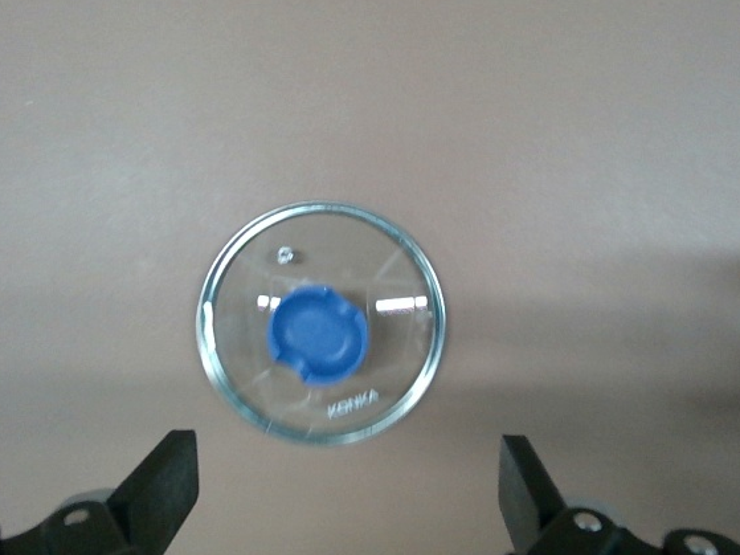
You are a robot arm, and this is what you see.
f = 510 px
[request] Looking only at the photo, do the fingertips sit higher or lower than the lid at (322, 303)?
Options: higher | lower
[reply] lower
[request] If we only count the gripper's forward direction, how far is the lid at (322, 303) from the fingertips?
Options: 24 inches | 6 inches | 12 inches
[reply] 6 inches
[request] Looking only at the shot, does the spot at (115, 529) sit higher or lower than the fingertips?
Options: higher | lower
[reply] lower
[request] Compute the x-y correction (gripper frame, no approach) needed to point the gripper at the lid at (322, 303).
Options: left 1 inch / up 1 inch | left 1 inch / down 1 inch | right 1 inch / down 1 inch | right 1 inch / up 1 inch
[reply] left 1 inch / up 1 inch
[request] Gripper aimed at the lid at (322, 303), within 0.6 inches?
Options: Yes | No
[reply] No
